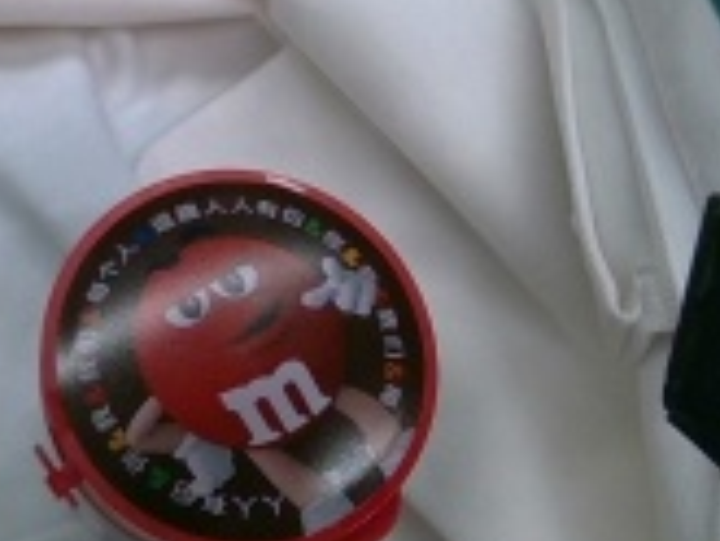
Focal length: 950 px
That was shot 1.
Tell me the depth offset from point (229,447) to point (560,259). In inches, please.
3.1 in
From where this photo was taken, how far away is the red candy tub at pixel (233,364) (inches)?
5.8 in
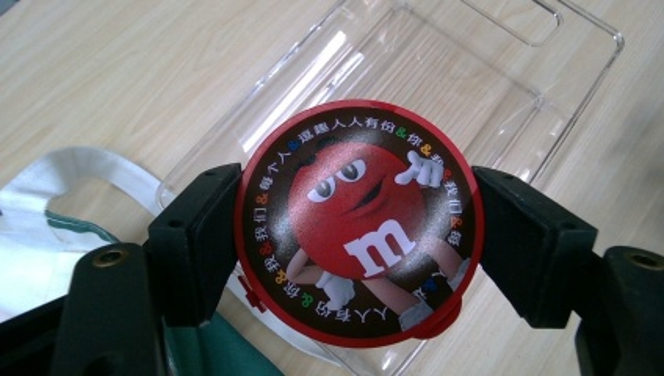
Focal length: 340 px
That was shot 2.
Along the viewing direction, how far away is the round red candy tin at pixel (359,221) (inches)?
3.1 in
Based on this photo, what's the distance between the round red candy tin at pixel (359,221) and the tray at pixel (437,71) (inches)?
10.0 in
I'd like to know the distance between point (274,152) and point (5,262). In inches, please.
8.9 in
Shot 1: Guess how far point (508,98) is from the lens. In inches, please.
8.9 in
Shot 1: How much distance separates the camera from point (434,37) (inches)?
8.9 in
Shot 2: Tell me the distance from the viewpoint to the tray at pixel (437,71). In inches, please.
11.5 in
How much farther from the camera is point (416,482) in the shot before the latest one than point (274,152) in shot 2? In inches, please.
5.2 in
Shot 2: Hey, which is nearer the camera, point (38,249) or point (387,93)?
Point (38,249)
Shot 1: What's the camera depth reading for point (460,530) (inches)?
8.1 in
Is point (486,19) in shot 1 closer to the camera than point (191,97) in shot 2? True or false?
True
